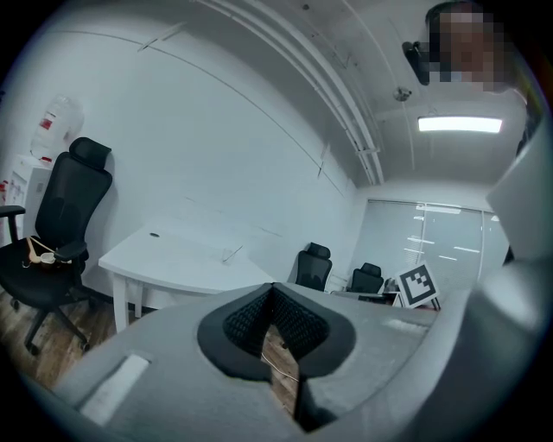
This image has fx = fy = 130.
- sensor-to-pixel (244,205) distance: 1.15 m
- pixel (174,268) depth (from camera): 0.46 m
- closer one (pixel (384,160), pixel (229,217)): pixel (229,217)
- pixel (365,217) camera distance: 2.29 m
- depth at pixel (331,121): 1.87 m
- Distance (pixel (244,205), pixel (174,268)): 0.79 m
- 3D distance between pixel (365,217) and pixel (229,217): 2.47 m
